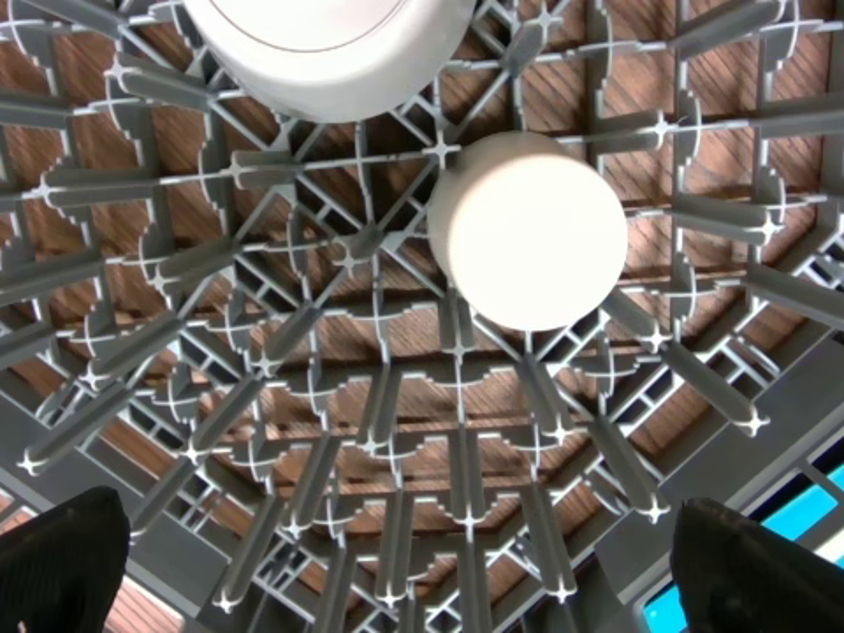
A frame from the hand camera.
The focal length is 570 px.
Is the white cup more than 1.1 inches in width?
Answer: yes
Quick one: depth of the white cup? Measure in inches. Number only.
Answer: 7.0
